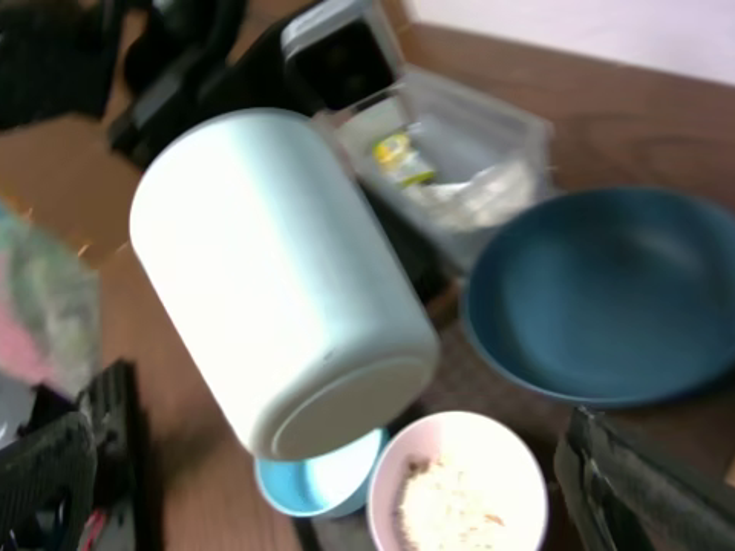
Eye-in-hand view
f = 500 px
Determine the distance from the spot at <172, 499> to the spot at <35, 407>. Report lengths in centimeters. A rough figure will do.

Roughly 17 centimeters.

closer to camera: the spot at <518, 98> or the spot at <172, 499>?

The spot at <172, 499> is in front.

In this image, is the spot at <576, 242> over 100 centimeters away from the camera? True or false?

false

